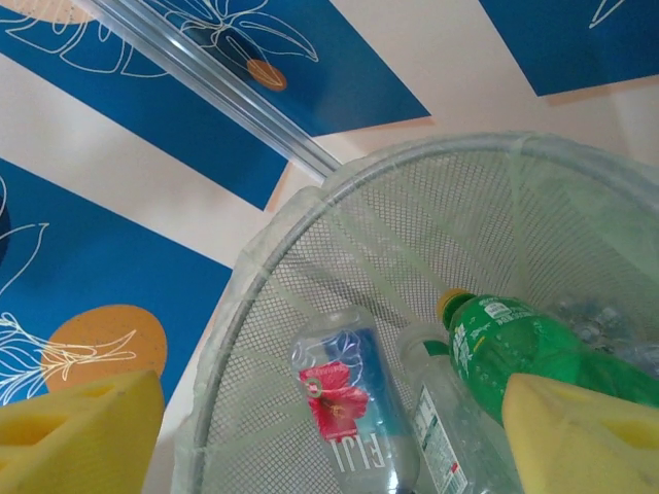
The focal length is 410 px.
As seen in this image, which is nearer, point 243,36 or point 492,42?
point 492,42

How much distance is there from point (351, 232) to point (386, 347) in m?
0.12

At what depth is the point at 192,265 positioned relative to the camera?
24.10 inches

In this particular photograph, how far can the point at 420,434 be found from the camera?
0.25m

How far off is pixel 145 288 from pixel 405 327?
40.5cm

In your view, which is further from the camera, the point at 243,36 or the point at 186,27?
the point at 186,27

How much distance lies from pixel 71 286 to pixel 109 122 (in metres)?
0.22

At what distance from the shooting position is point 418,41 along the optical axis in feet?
1.22

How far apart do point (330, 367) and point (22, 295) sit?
0.45 m

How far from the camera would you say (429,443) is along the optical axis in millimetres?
238

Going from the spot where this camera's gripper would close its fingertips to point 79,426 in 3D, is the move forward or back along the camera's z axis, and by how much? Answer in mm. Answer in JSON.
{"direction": "back", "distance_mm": 27}

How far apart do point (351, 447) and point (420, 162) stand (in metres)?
0.18

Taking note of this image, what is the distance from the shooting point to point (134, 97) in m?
0.54

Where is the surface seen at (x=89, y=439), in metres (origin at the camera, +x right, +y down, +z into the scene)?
(-0.040, 0.033, 0.068)

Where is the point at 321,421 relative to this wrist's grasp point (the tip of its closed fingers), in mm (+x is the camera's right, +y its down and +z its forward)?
(-5, 77, 161)

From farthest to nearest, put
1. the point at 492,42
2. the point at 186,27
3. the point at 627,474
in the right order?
the point at 186,27, the point at 492,42, the point at 627,474

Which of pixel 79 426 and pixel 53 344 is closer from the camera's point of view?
pixel 79 426

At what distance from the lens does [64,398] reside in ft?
0.25

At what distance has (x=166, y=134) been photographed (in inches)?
22.28

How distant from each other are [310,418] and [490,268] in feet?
0.55

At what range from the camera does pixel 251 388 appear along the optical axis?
270mm

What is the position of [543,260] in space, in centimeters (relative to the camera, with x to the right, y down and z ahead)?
(12.7, 0.8, 23.6)

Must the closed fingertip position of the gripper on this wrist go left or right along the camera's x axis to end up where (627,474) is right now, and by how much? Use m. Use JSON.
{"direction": "right", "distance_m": 0.042}

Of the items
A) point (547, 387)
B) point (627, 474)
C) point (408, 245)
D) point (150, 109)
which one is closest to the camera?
point (627, 474)

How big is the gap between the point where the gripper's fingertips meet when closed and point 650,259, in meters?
0.12

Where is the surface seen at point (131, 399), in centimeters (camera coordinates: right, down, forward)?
(-4.0, 3.1, 8.1)

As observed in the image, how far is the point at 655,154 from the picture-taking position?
14.74 inches
